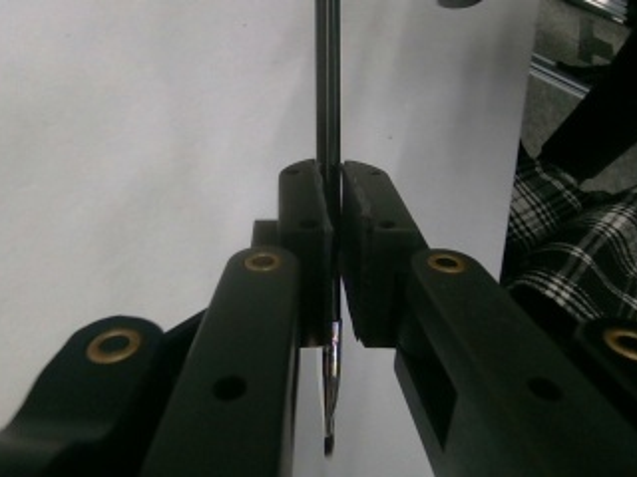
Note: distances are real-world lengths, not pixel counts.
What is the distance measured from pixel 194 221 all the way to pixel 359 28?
0.464 feet

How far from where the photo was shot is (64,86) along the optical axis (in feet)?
0.579

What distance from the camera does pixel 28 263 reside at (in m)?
0.149

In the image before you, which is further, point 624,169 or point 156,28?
point 624,169

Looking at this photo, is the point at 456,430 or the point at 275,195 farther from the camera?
the point at 275,195

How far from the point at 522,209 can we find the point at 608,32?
1.538 meters

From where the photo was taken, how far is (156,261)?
16.1 cm

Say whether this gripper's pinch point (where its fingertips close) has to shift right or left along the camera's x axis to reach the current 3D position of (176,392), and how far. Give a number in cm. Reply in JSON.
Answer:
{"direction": "left", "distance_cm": 1.9}

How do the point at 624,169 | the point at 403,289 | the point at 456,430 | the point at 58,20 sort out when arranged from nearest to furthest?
the point at 456,430 → the point at 403,289 → the point at 58,20 → the point at 624,169

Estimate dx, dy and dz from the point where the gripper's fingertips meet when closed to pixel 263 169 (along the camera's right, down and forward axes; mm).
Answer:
(-25, -25, 78)

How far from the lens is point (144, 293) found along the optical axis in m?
0.156

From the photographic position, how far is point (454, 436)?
0.064m

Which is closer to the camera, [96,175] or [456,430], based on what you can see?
[456,430]

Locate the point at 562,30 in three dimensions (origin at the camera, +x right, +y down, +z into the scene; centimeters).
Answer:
(76.4, -65.3, 137.0)

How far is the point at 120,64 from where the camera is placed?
187 millimetres

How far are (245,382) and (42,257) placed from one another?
134mm

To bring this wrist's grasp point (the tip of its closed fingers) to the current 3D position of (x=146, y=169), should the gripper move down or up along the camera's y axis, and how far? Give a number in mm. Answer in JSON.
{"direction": "up", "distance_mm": 23}

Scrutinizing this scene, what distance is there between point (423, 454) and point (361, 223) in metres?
0.115

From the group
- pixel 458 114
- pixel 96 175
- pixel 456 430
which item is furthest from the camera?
pixel 458 114

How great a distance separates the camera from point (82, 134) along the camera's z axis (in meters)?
0.171

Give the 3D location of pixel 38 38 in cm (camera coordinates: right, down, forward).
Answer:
(-12.1, -8.6, 18.1)

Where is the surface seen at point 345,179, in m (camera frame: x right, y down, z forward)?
(0.006, -0.014, 0.106)

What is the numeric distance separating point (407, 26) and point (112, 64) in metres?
0.156

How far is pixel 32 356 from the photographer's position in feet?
0.459

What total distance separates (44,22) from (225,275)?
0.182 metres

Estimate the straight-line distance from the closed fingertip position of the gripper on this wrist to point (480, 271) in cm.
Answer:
4.3

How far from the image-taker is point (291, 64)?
210 mm
